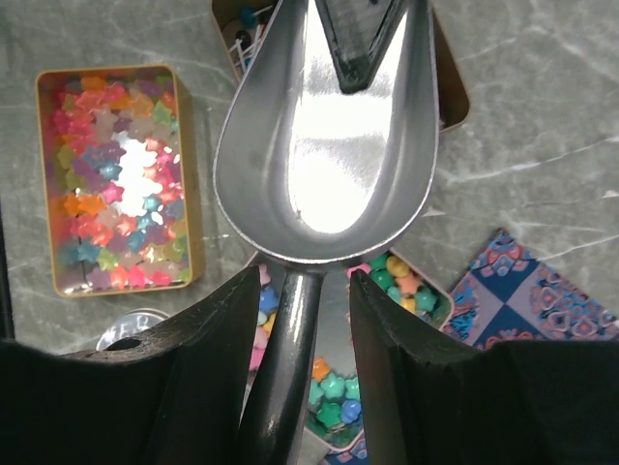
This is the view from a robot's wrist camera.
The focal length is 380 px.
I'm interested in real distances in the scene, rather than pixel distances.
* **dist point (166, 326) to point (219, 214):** 29.1 centimetres.
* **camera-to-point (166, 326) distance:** 8.8 centimetres.
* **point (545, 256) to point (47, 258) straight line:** 49.8 centimetres.
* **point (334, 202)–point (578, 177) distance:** 37.2 centimetres.
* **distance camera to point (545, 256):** 39.5 centimetres.
